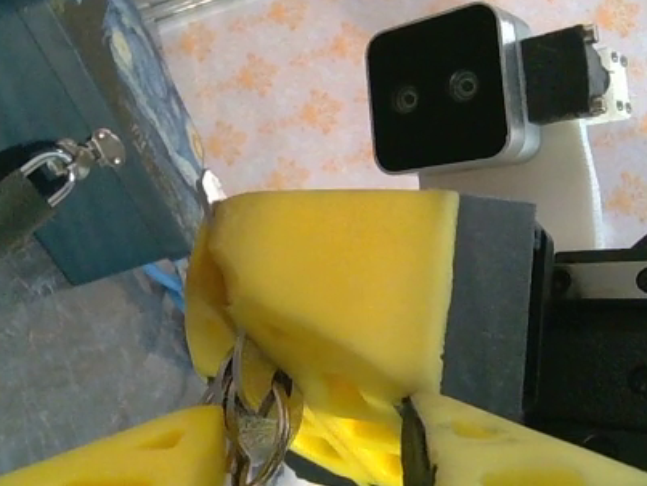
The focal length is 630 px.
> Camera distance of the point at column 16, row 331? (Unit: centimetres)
30.2 cm
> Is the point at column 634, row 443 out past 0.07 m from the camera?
yes
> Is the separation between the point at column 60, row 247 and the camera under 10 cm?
no
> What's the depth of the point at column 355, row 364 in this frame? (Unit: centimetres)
9.0 cm
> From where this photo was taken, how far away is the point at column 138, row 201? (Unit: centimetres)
33.0 cm
